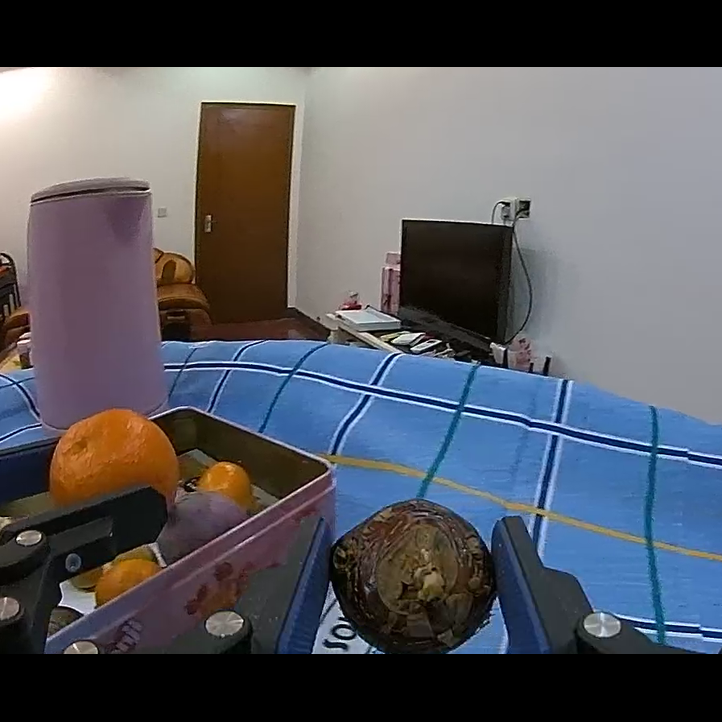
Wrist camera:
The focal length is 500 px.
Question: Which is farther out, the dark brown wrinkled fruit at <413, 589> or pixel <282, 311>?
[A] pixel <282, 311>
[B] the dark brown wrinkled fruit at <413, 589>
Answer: A

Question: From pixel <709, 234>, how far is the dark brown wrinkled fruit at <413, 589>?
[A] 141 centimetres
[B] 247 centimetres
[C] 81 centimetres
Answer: A

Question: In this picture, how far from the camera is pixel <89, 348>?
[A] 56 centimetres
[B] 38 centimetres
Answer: B

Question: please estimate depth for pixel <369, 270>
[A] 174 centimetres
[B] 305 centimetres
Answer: B

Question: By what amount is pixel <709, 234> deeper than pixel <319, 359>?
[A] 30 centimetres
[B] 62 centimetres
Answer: B

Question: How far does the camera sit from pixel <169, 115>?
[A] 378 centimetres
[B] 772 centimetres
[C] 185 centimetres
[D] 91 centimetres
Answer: A

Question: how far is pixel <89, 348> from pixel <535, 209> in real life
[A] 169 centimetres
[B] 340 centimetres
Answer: A

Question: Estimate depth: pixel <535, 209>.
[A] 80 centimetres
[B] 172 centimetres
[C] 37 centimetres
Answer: B

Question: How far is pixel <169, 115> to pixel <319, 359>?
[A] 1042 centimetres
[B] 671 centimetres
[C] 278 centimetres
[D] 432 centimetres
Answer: D

